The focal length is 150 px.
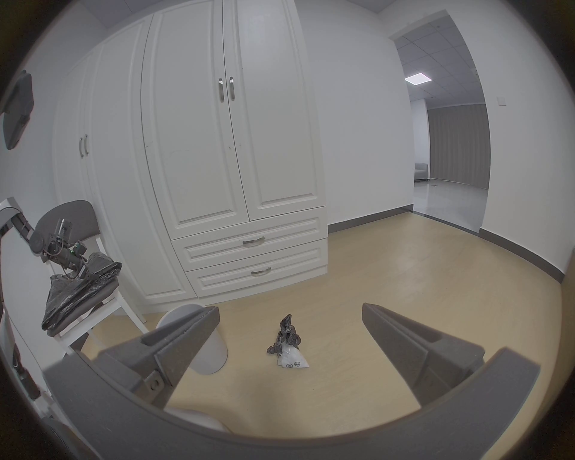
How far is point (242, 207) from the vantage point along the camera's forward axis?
0.69m

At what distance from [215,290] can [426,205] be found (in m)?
2.86

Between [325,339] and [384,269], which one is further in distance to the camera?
[384,269]

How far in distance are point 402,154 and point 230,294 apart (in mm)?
2206

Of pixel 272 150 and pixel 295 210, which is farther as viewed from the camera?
pixel 295 210

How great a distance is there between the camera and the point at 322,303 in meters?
0.75

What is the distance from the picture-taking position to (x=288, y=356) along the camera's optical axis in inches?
18.44

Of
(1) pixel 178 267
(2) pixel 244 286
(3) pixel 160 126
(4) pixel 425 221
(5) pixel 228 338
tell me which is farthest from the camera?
(4) pixel 425 221

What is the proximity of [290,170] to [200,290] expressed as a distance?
0.79 metres

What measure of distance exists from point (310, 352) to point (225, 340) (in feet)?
1.28

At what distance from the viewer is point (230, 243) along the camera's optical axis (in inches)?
28.47

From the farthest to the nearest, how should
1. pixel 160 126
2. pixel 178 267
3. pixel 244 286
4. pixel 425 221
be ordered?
pixel 425 221 → pixel 244 286 → pixel 178 267 → pixel 160 126

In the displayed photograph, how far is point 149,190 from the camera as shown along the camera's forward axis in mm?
535

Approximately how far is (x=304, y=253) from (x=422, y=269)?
800mm

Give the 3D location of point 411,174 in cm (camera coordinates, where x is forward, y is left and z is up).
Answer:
(159.8, -159.8, 71.9)

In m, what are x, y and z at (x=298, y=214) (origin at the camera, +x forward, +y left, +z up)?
(0.766, -0.057, 0.079)

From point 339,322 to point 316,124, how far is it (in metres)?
0.93

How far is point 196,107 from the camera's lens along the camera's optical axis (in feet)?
1.57

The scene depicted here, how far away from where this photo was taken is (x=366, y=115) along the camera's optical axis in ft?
3.88

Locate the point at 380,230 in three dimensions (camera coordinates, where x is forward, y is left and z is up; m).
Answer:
(1.423, -0.946, 0.000)

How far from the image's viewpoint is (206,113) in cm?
50.3

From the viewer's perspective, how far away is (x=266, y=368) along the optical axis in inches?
18.62

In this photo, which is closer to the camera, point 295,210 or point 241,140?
point 241,140
